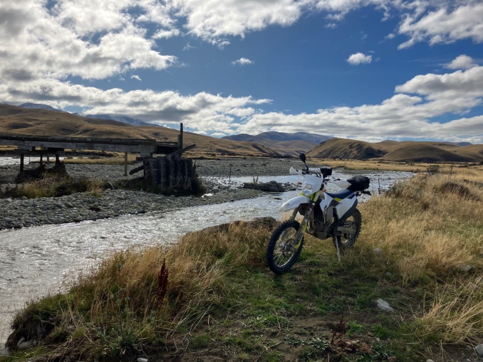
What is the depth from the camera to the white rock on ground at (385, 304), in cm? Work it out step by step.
Opposite edges: (375, 300), (392, 311)
Physical size across the line of sight ≈ 28.7 cm
Size in pixels = √((392 − 375)² + (311 − 300)²) = 20 px
Focal length ≈ 320 px
Depth = focal length × physical size ÷ size in pixels = 320 × 28.7 ÷ 20 = 459.2 cm
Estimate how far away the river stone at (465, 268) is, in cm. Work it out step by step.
Opposite edges: (457, 267), (472, 268)
Physical size across the line of sight ≈ 26.7 cm
Size in pixels = √((472 − 457)² + (268 − 267)²) = 15 px
Depth = focal length × physical size ÷ size in pixels = 320 × 26.7 ÷ 15 = 569.6 cm
